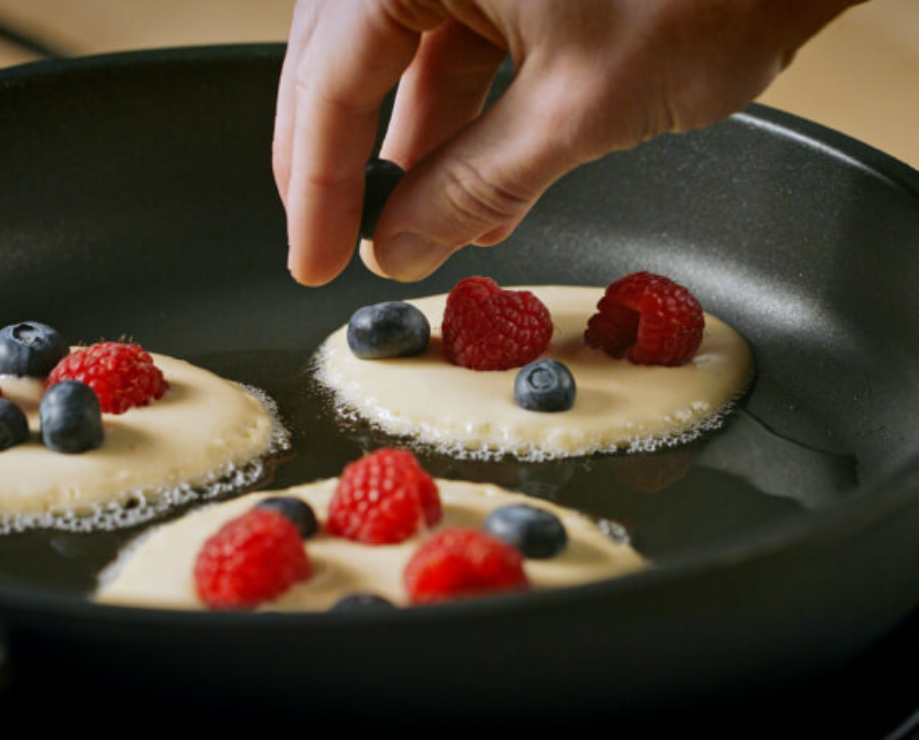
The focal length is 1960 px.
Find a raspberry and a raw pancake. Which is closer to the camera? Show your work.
Raspberry: at (647, 321), depth ≈ 38.5 cm
Raw pancake: at (347, 557), depth ≈ 31.6 cm
Comparison: 31.6 < 38.5
Answer: raw pancake
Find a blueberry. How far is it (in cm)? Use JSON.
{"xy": [387, 331], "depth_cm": 39.0}
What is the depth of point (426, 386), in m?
0.382
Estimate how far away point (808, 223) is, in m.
0.416
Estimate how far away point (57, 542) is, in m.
0.340
